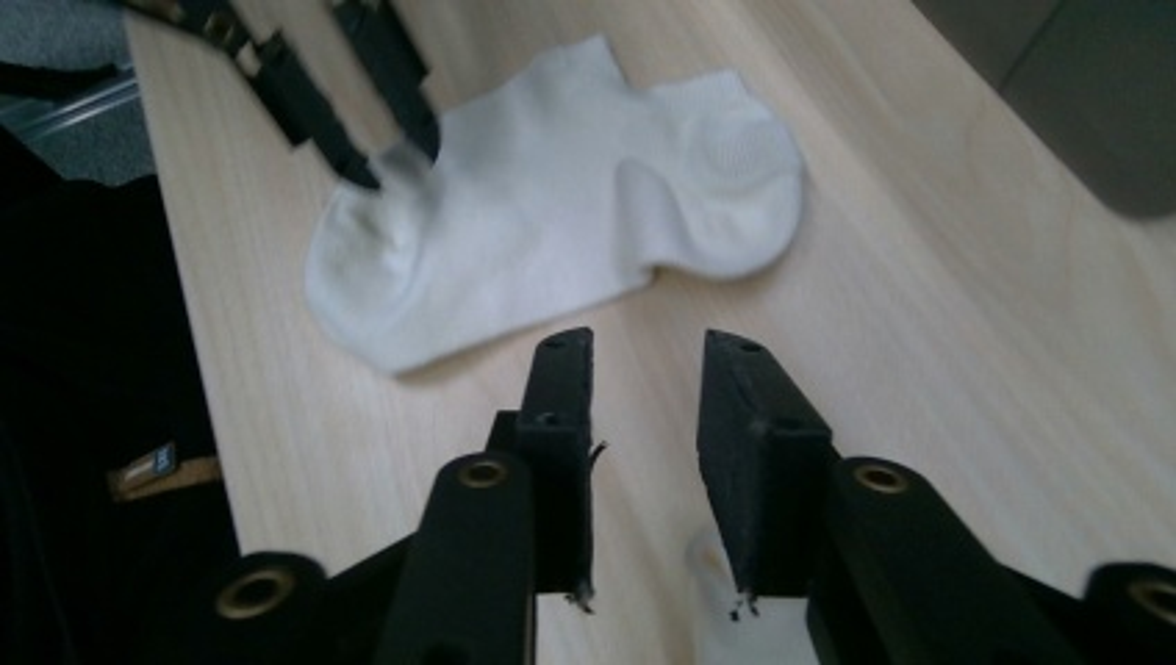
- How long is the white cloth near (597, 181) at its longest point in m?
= 0.154
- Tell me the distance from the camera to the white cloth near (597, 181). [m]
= 0.189
